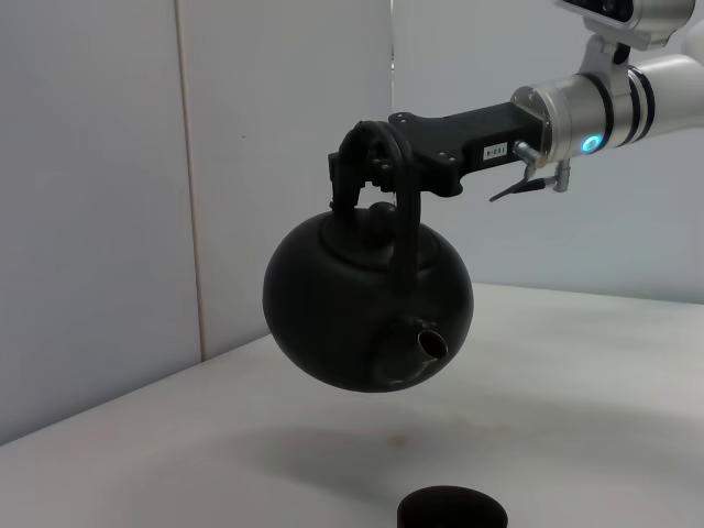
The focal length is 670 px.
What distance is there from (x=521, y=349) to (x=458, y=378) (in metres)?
0.102

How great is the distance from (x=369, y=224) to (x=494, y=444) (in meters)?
0.179

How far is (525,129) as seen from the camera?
42.3 centimetres

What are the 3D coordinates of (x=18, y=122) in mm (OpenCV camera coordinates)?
(-228, -101, 472)

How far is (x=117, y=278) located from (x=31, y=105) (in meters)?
0.149

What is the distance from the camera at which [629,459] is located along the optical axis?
1.391 feet

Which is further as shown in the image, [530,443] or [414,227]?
[530,443]

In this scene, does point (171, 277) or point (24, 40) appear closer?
point (24, 40)

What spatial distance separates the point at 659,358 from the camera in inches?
23.87

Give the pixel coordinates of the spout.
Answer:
(430, 344)

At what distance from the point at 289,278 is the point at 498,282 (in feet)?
1.957

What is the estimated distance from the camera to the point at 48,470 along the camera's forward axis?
0.439 m

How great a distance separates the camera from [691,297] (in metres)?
0.803

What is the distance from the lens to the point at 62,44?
495mm

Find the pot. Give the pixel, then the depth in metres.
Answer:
(369, 304), 0.356 metres

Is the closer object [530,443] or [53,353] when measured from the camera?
[530,443]

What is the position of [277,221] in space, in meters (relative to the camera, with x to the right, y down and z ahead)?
(-0.073, -0.049, 0.729)

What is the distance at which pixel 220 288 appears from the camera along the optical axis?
660 mm

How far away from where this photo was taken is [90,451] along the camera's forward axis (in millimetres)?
464
